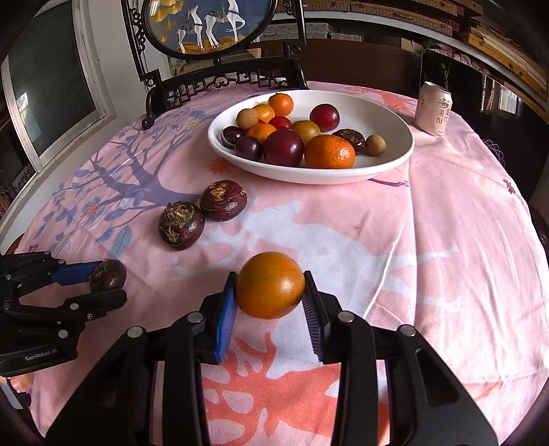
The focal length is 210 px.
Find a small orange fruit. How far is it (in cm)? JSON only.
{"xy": [270, 285], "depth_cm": 9.7}
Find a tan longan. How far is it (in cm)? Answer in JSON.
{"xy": [376, 145], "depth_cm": 19.8}
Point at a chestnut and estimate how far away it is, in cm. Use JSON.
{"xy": [108, 274], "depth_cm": 12.4}
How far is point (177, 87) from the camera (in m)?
0.397
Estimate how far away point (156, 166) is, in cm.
25.5
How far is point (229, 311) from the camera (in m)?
0.089
